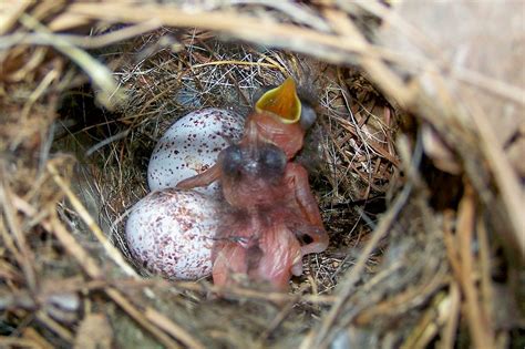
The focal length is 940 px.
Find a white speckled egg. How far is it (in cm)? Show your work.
Position in the image: (193, 147)
Edge pixels: (148, 184), (233, 113)
Apparent size = sqrt((233 - 148)^2 + (184 - 113)^2) = 111 px
Actual size ≈ 1.9 cm
Depth = focal length * actual size / apparent size = 940 * 1.9 / 111 = 16.1 cm
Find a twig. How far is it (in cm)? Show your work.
Position in the image: (92, 224)
Edge pixels: (48, 163), (134, 277)
Apparent size = sqrt((134 - 48)^2 + (277 - 163)^2) = 143 px
Actual size ≈ 1.9 cm
Depth = focal length * actual size / apparent size = 940 * 1.9 / 143 = 12.5 cm
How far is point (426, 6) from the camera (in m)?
0.110
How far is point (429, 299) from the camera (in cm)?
11.6
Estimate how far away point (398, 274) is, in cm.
11.6
